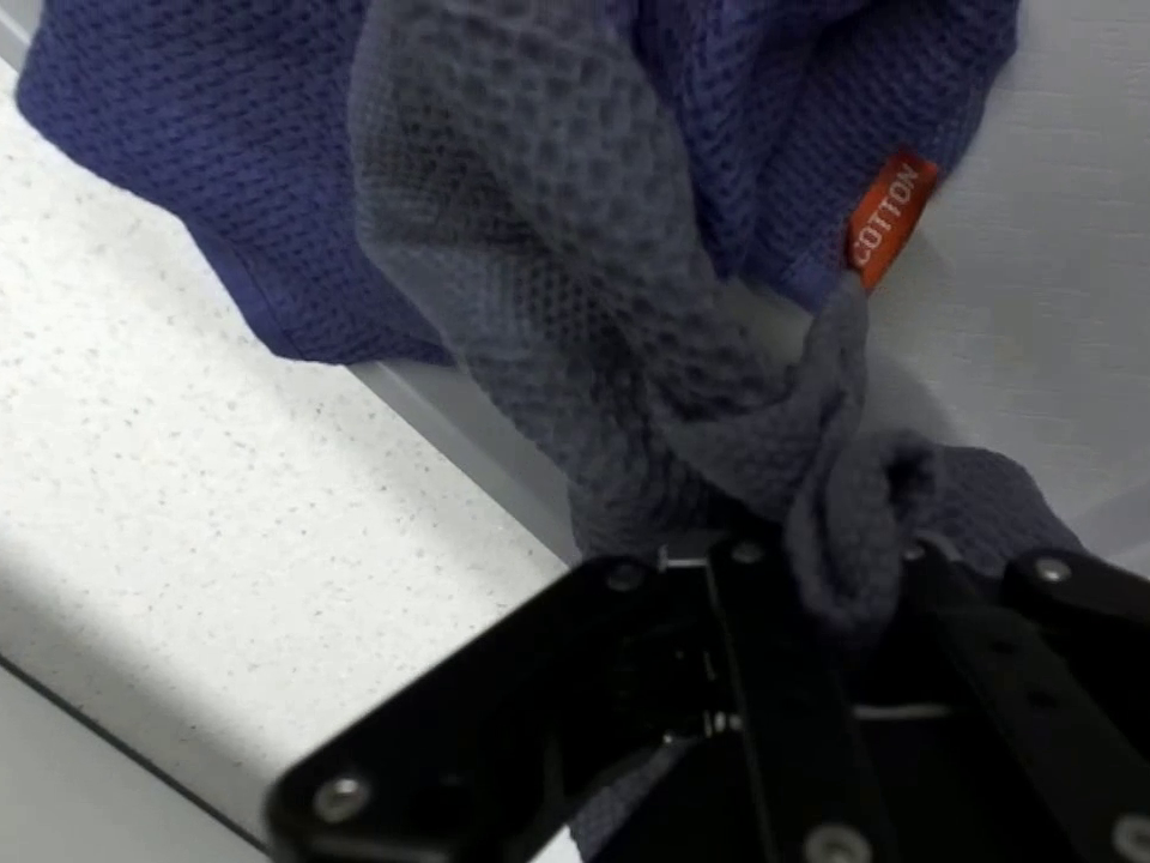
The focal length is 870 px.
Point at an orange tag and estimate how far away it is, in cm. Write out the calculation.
Position in the image: (893, 216)
Opposite edges: (859, 199), (912, 233)
Size in the image = sqrt((912 - 859)^2 + (233 - 199)^2) = 63 px
Real size: about 1.7 cm
Depth = focal length * real size / size in the image = 870 * 1.7 / 63 = 23.5 cm
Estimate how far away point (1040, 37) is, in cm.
20.5
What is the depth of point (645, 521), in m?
0.16
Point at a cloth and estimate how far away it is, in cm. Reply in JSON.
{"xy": [527, 157], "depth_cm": 13.0}
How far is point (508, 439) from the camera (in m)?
0.28
